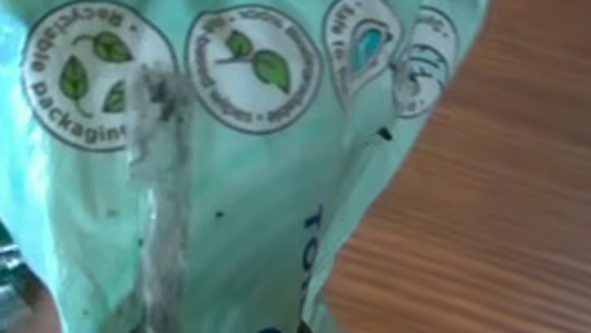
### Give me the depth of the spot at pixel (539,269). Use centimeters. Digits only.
22.4

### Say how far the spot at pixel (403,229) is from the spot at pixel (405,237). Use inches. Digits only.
0.1

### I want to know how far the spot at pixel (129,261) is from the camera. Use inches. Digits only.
2.3

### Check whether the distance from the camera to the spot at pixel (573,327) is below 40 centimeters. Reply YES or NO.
YES

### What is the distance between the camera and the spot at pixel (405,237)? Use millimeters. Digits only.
231

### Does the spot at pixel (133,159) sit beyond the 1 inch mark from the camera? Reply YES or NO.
YES

